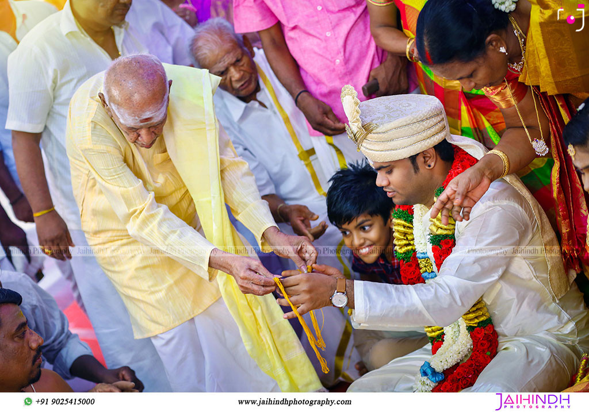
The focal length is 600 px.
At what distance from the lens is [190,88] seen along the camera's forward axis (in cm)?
337

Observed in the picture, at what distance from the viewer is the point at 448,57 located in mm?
2732

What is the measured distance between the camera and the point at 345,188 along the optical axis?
3570 mm

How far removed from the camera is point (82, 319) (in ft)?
12.4

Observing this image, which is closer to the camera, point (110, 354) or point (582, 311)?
point (582, 311)

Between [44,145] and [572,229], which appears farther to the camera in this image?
[44,145]

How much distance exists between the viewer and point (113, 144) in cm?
318

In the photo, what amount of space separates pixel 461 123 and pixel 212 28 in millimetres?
1616

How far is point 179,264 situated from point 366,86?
152 cm

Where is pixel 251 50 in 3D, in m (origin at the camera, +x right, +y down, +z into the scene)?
(-0.27, -0.97, 3.76)

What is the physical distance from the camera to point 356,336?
3777 millimetres

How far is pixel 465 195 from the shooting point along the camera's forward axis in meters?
2.75

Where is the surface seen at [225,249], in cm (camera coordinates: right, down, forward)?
(-39, 24, 337)

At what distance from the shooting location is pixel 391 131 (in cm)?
288

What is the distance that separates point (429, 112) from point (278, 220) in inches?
49.8

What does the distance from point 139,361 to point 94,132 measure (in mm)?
1427

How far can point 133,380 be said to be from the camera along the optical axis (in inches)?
144

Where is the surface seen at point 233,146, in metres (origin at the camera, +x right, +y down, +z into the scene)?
(-0.37, -0.36, 3.63)

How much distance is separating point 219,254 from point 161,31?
154 centimetres

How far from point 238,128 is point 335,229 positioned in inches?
34.7
